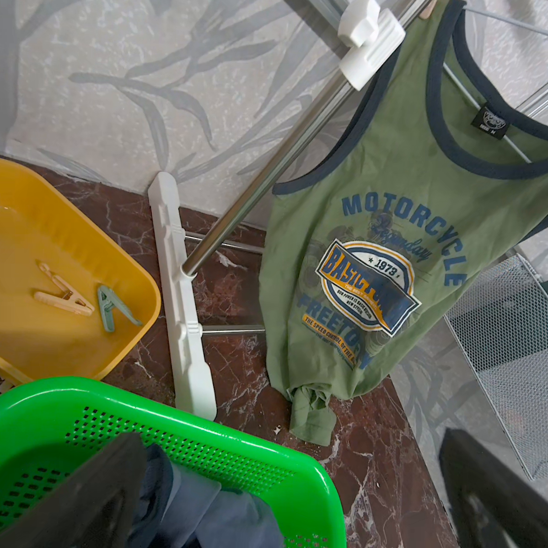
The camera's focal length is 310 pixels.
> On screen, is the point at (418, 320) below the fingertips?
no
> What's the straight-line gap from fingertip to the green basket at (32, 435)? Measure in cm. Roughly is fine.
29 cm
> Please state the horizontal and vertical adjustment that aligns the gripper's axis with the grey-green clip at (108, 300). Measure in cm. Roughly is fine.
23 cm left / 11 cm down
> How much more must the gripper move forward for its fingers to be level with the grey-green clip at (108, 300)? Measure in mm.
268 mm
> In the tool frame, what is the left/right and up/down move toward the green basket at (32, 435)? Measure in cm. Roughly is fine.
22 cm left / 15 cm down
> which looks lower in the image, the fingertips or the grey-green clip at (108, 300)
the fingertips
